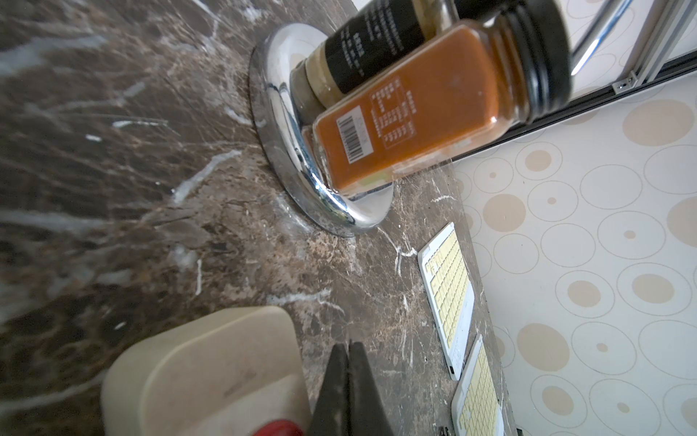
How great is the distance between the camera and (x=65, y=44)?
78 mm

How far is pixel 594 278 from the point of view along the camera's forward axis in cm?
58.4

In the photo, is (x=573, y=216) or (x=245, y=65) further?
(x=573, y=216)

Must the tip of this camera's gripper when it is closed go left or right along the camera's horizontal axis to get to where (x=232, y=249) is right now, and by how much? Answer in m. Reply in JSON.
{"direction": "left", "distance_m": 0.050}

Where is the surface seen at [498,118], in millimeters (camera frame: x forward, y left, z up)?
(95, -60, 36)

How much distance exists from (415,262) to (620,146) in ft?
2.296

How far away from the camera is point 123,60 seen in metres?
0.090

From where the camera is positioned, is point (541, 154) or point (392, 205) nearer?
point (392, 205)

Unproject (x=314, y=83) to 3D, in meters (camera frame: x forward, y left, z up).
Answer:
(0.143, 0.018, 0.074)

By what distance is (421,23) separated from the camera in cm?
11.1

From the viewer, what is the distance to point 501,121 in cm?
9.7

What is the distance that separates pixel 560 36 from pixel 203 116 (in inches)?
5.52

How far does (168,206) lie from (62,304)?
0.038 meters

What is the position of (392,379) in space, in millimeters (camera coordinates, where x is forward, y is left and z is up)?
(186, -36, -116)

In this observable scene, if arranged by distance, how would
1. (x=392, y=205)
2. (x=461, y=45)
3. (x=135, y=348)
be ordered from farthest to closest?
(x=392, y=205) → (x=461, y=45) → (x=135, y=348)

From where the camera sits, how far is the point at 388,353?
0.624 ft

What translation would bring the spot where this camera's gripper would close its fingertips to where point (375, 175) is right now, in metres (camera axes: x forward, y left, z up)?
(0.029, -0.015, 0.070)

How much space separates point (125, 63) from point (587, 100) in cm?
90.9

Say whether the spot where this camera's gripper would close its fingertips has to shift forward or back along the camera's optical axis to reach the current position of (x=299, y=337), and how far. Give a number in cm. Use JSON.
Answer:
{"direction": "forward", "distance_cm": 3.0}

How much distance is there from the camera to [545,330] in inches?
24.45

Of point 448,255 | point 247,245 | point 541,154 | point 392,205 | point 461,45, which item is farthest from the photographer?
point 541,154

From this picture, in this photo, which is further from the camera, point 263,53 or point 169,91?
point 263,53

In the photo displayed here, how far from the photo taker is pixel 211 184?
0.107m

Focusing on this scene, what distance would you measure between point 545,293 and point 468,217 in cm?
26.4

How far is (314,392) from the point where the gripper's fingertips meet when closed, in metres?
0.047

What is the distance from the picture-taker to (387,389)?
178 millimetres

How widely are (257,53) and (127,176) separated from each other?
100 mm
